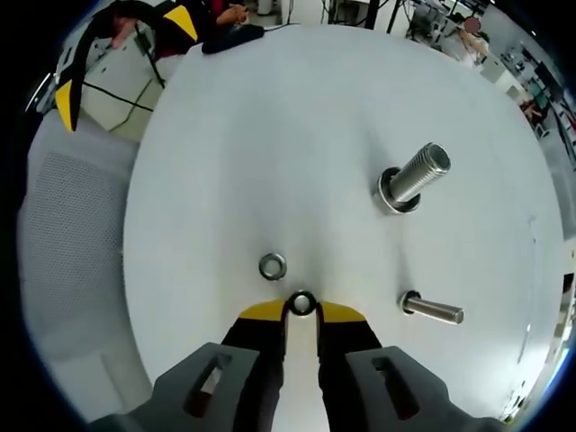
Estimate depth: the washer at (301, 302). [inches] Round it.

5

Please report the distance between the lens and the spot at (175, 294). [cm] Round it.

12

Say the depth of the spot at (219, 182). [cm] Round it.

14

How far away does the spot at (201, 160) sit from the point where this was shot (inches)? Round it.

6

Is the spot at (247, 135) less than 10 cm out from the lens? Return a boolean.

false

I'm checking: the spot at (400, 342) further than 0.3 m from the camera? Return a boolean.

false

